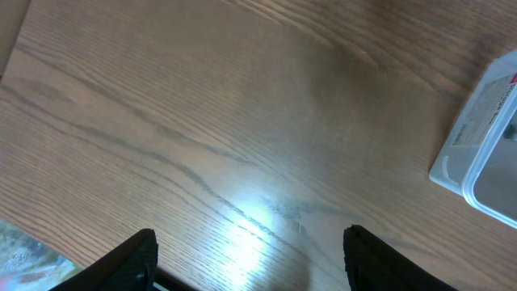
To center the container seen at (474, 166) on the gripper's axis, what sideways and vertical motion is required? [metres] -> right: 0.188 m, then down: 0.044 m
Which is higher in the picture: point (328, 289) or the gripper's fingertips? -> the gripper's fingertips
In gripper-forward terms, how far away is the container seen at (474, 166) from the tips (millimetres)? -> 126 mm
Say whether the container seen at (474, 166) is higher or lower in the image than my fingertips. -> higher
